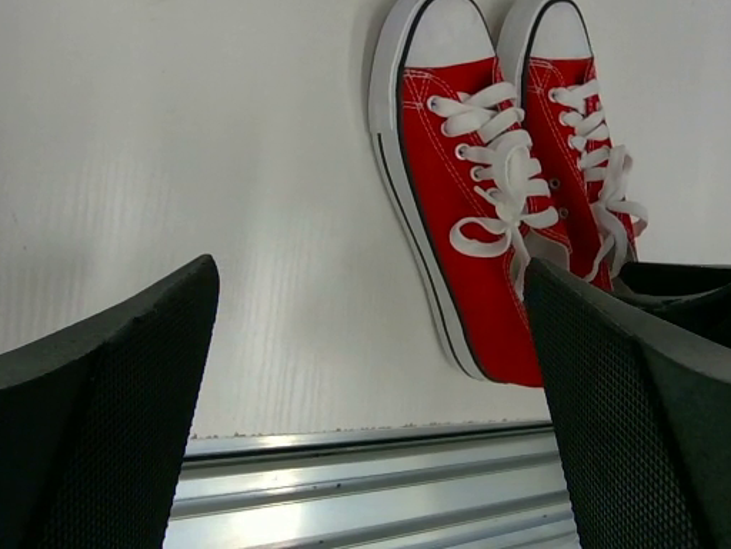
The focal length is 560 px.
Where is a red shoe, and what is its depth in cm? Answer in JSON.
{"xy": [469, 190], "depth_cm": 32.4}
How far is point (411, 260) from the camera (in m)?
0.350
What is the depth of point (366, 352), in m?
0.330
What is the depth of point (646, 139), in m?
0.490
